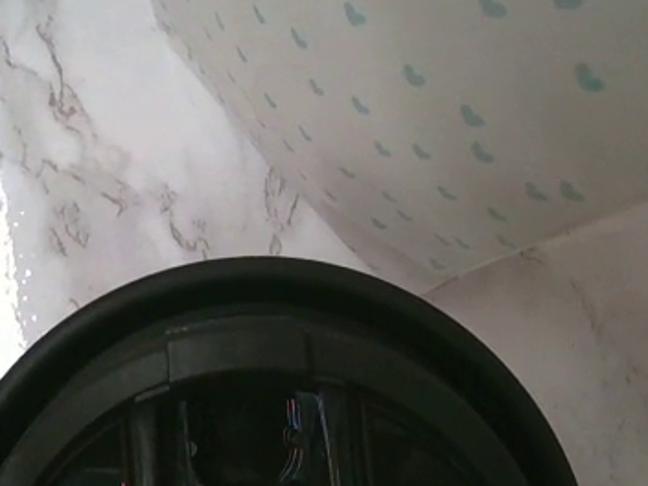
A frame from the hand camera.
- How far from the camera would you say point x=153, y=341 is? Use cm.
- 8.4 centimeters
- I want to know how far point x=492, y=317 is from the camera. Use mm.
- 213 millimeters
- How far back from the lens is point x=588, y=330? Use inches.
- 8.5 inches
